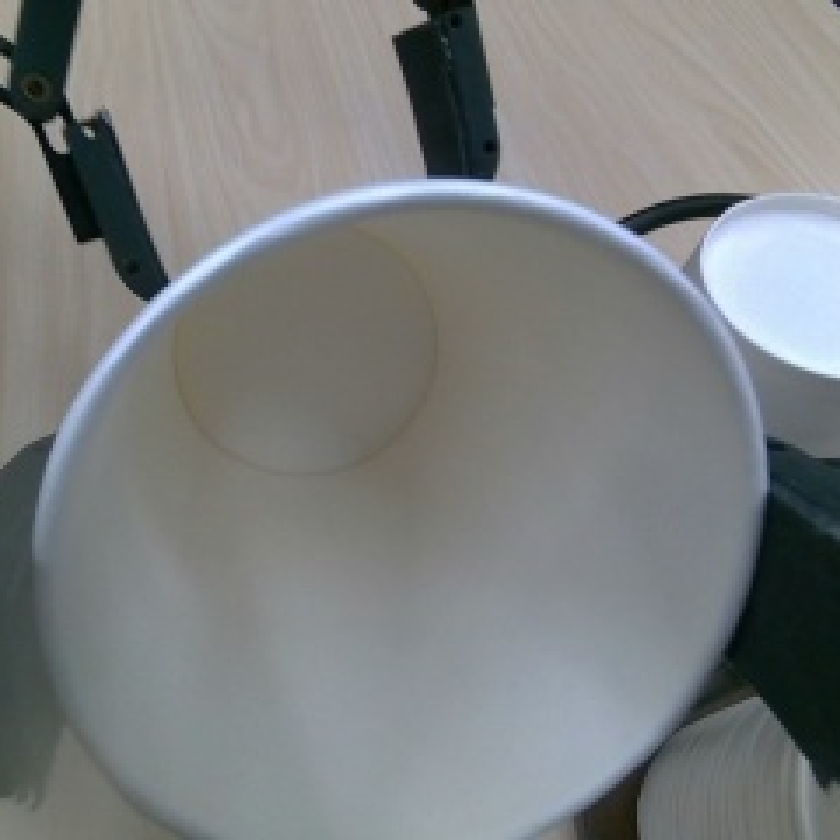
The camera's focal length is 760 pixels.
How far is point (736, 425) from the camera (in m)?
0.08
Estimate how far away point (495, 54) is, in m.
0.44
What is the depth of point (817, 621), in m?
0.07
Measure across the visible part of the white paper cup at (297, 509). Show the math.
Real span ≈ 7.2 cm
Endpoints: (40, 509), (761, 509)
Apparent span = 761 - 40 = 721 px
